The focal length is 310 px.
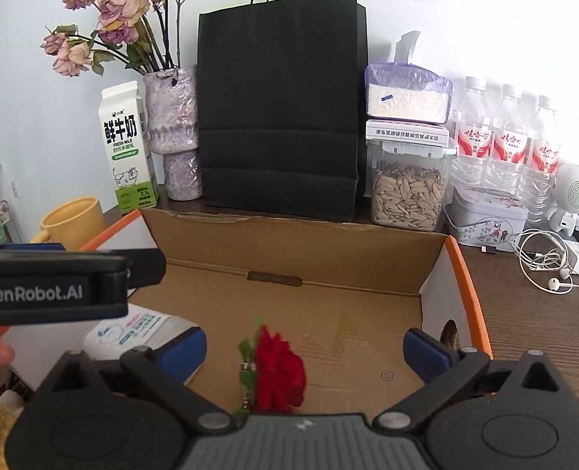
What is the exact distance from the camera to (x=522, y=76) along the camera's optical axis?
332 millimetres

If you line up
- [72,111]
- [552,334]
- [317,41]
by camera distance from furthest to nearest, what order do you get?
[72,111] → [317,41] → [552,334]

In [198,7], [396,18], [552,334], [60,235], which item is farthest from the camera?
[198,7]

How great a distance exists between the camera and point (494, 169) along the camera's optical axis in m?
0.381

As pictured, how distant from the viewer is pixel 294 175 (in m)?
0.436

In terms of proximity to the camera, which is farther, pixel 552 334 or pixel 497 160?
pixel 497 160

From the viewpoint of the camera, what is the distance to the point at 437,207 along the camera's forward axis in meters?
0.378

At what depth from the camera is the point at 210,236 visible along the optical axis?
0.315 meters

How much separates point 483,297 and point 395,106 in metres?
0.237

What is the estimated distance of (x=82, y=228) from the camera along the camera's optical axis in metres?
0.330

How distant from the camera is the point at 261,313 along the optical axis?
27.1 centimetres

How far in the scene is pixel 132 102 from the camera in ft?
1.434

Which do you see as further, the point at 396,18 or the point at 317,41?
the point at 396,18

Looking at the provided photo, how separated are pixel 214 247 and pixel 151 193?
0.905 feet

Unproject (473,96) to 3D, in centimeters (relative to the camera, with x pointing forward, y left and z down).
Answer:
(36.6, -26.9, -21.4)

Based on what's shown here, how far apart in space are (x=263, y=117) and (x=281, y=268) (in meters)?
0.232

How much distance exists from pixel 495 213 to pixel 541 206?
0.147 m

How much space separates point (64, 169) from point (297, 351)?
102.2 cm

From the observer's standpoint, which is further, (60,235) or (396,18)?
(396,18)

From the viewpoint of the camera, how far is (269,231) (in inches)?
11.50

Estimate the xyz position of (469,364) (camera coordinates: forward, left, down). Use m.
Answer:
(0.071, -0.051, 0.036)

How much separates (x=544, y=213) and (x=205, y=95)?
0.585m

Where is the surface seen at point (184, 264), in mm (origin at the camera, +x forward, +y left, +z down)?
(342, 122, 32)
